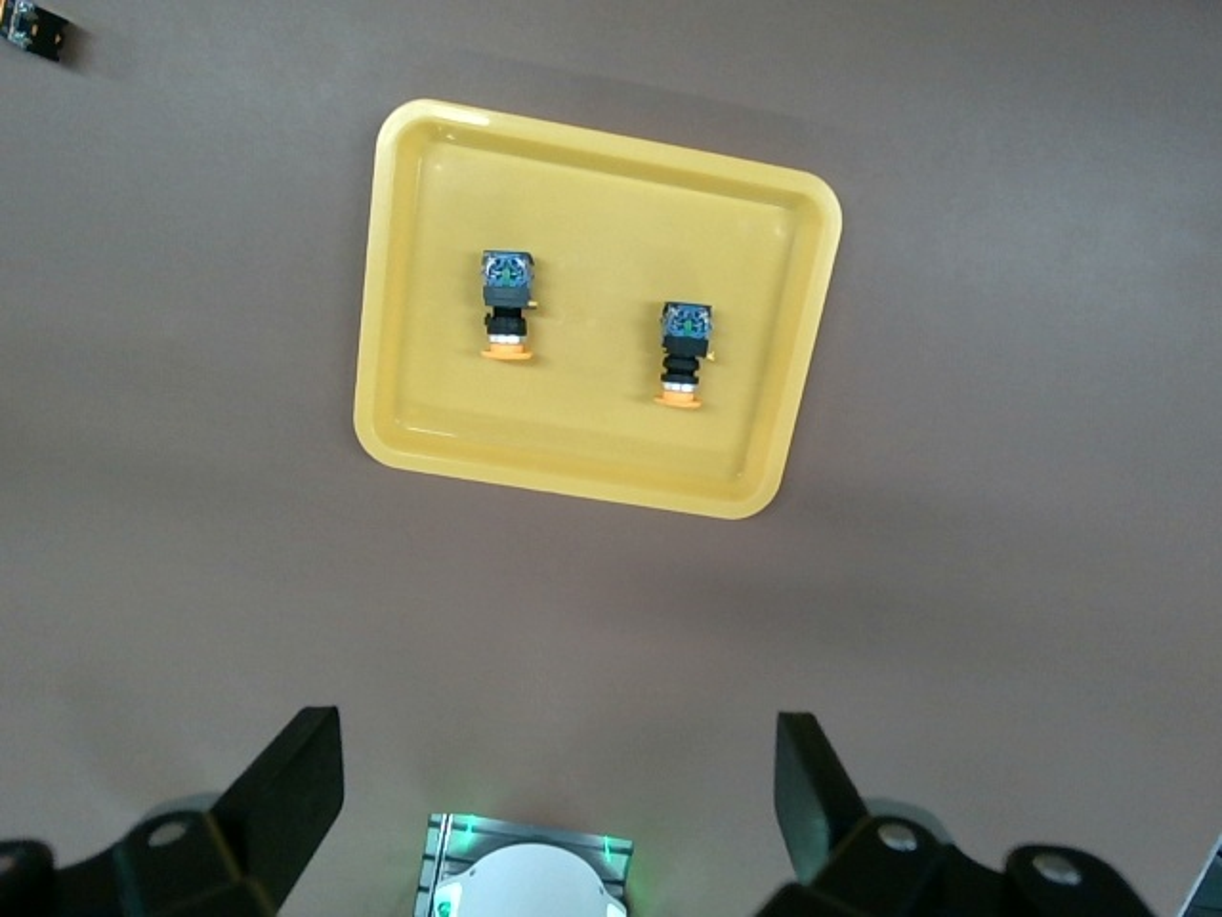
[request] For my lab report, what is the width of the yellow tray at (631,224)?
[reply] 0.334 m
[request] I want to know how far the yellow tray at (631,224) is from the camera.
[reply] 0.555 m
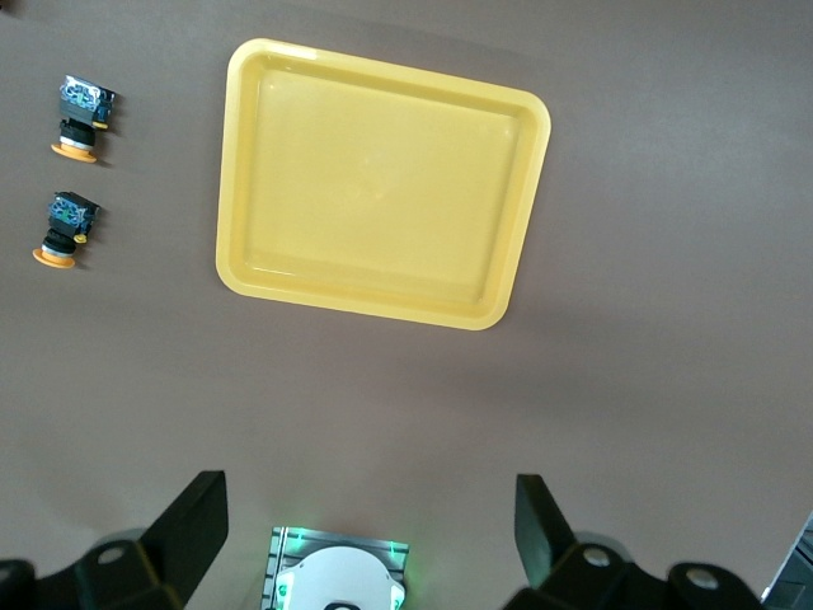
[request] I want to know how far the yellow tray at (379,181) is from the camera.
[reply] 0.549 m
